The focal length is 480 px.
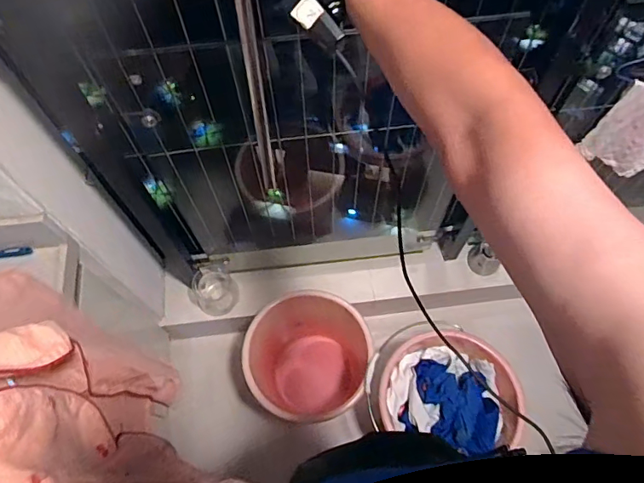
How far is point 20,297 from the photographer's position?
1.896ft

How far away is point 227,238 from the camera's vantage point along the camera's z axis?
1468mm

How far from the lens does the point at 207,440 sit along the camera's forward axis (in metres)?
1.497

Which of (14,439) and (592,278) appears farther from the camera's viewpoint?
(14,439)

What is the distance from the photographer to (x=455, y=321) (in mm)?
1305

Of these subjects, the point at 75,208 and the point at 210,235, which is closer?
the point at 75,208

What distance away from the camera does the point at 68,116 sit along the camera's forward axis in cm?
87.5

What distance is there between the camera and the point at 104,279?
1115 mm

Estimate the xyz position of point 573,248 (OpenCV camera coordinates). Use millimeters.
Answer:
(147, 4, 278)

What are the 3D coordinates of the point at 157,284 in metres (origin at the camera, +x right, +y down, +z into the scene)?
(-0.502, 0.131, 1.455)

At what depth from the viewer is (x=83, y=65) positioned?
32.04 inches

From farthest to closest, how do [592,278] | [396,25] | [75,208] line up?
[75,208] > [396,25] > [592,278]

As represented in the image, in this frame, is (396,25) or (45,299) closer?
(396,25)

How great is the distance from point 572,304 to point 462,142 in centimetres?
15.6

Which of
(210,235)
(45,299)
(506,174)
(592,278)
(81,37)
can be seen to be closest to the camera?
(592,278)

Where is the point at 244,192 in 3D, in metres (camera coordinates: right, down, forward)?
(-0.225, -0.143, 1.396)

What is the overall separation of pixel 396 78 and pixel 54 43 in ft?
2.101

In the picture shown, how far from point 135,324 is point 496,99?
1.136 metres

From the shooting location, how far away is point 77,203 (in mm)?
1019

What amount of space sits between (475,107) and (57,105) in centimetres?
78.3

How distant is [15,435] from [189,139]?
79.4cm

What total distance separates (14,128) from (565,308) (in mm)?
888

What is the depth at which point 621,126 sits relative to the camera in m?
0.986
